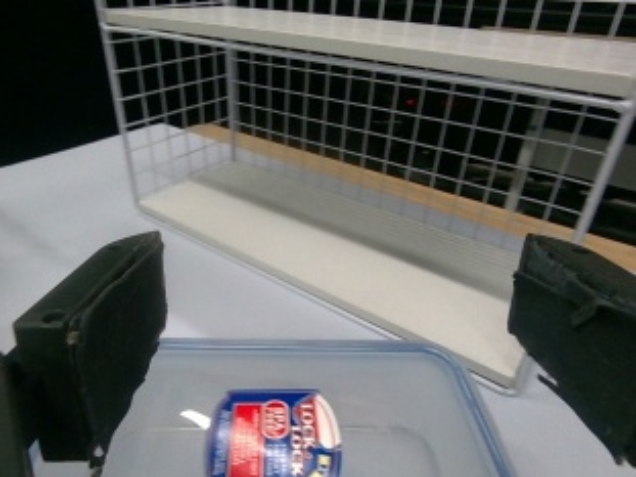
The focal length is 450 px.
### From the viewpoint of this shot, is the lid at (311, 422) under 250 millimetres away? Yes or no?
Yes.

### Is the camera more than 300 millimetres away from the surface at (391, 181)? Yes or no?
Yes.

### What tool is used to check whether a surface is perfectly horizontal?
A spirit level

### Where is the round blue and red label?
It is on the clear plastic lid or container at the front of the table.

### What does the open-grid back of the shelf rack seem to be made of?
It seems to be made of metal wire.

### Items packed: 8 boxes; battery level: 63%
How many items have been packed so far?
8 boxes

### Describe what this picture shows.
Two black gripper fingers are held over a clear plastic container with a blue and red label, in front of a white wire shelf rack on a white table.

